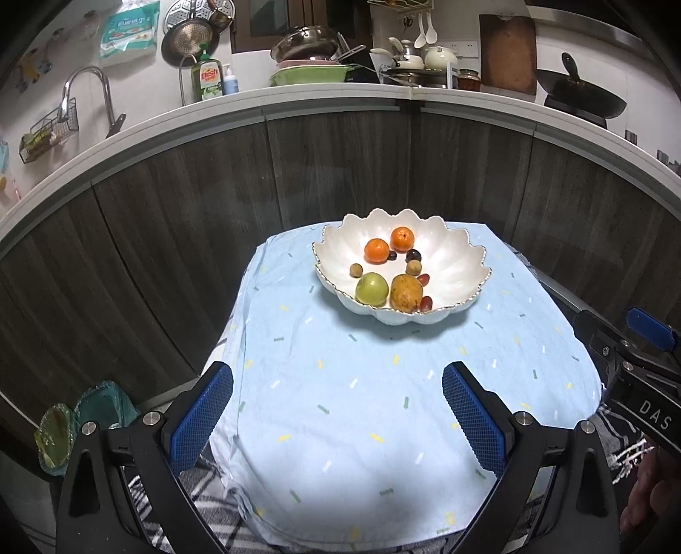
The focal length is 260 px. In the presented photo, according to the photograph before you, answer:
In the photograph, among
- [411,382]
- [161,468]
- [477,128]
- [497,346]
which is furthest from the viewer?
[477,128]

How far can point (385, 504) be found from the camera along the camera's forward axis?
0.186 m

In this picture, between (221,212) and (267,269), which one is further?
(221,212)

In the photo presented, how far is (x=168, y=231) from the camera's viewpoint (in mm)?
474

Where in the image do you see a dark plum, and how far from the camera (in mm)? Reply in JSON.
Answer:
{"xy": [413, 255], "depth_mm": 451}

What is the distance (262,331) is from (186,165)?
1.229 feet

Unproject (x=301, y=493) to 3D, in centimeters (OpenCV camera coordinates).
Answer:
(-3.5, 20.1, 19.9)

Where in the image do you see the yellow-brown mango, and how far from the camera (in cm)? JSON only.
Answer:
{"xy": [406, 292], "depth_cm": 35.8}

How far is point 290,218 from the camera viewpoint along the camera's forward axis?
0.637 metres

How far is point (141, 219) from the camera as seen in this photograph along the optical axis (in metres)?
0.423

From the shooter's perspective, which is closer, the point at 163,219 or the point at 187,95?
the point at 163,219

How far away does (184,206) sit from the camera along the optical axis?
468 millimetres

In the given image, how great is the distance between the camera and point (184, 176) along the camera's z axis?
0.434m

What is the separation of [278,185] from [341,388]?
0.476 metres

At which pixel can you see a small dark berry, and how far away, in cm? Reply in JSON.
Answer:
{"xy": [391, 255], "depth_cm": 46.9}

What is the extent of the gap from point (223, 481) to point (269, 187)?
56.5cm

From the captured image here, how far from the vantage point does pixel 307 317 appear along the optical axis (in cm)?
38.7

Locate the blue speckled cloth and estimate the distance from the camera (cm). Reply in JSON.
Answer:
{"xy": [382, 404], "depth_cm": 27.6}

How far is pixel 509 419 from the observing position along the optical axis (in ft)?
0.211

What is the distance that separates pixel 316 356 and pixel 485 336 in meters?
0.245

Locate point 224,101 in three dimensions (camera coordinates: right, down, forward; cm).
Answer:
(-22.0, -36.4, 37.4)
